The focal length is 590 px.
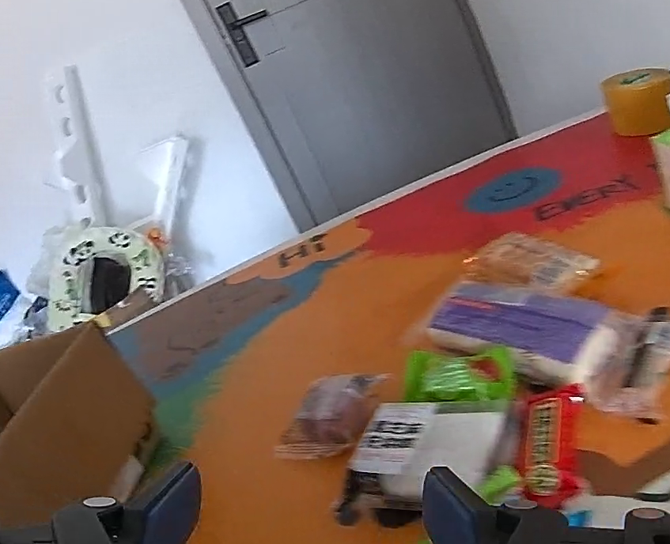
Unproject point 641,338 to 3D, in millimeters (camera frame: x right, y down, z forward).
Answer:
(148, 29, 258)

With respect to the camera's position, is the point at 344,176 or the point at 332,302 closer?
the point at 332,302

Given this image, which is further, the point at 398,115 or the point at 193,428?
the point at 398,115

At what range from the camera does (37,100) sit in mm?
1788

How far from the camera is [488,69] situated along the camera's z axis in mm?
1946

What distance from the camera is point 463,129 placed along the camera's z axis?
80.12 inches

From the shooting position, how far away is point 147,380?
497mm

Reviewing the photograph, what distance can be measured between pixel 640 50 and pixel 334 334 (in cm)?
102.1

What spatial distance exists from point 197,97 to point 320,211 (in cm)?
58.1

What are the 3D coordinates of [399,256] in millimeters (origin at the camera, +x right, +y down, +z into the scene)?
(55, -13, 501)

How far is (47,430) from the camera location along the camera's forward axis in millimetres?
296

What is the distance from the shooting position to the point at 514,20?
1580mm

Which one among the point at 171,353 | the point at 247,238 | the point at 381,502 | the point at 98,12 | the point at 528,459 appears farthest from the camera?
the point at 247,238

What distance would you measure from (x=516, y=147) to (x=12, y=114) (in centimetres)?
179.7

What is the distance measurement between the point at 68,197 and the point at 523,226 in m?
1.801

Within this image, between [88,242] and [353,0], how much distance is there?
1.146m

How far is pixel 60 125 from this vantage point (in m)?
1.819

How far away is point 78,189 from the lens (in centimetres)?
183.7

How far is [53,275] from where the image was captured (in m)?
1.643

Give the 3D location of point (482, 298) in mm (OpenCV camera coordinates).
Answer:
(84, 14, 332)

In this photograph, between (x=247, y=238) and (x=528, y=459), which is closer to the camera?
(x=528, y=459)

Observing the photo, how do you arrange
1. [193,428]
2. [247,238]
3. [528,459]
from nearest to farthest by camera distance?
1. [528,459]
2. [193,428]
3. [247,238]

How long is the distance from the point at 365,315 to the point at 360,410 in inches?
5.18
